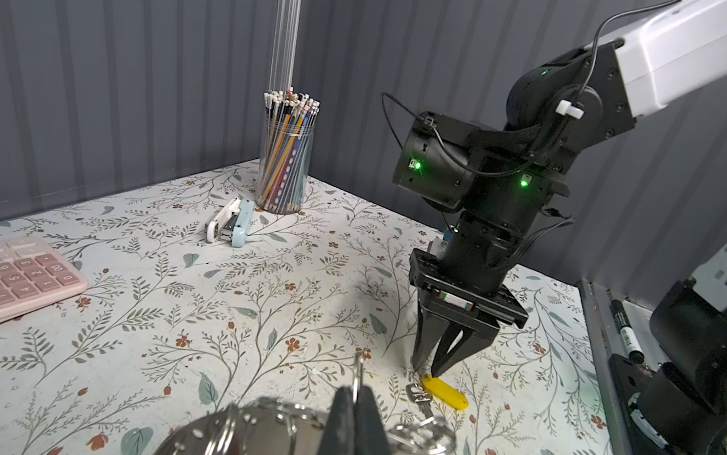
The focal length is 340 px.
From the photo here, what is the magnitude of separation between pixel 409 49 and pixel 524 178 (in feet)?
1.597

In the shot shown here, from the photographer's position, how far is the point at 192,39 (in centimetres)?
57.6

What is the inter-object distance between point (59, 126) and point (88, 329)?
30.8cm

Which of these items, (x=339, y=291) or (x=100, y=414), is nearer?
(x=100, y=414)

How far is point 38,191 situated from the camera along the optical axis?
0.462m

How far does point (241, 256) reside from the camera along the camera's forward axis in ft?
1.524

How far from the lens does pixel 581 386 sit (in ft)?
1.355

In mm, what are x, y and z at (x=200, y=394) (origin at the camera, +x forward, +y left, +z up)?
(292, 140, -132)

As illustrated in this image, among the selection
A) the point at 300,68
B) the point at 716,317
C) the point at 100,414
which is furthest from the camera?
the point at 300,68

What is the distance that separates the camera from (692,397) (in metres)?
0.336

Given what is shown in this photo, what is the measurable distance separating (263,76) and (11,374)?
0.653 metres

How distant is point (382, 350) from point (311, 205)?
1.111 ft

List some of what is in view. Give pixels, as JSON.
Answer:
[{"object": "keyring", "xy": [434, 450]}]

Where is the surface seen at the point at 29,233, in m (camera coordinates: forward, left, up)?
(0.404, 0.411, -0.006)

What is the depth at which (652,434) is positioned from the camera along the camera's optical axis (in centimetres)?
35.7

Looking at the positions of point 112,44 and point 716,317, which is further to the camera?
point 112,44

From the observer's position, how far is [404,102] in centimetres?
69.1

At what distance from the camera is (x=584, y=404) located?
1.280 feet
